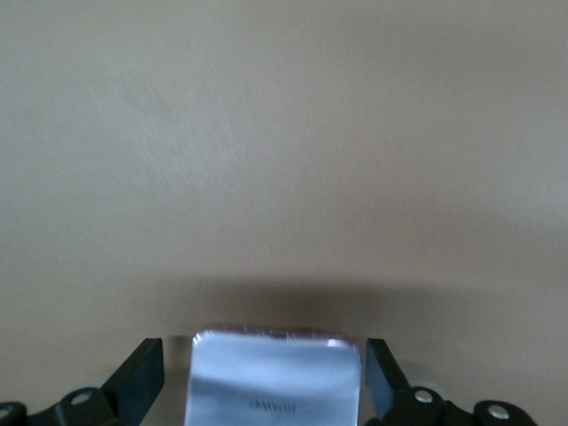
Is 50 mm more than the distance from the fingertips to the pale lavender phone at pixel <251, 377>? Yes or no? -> yes
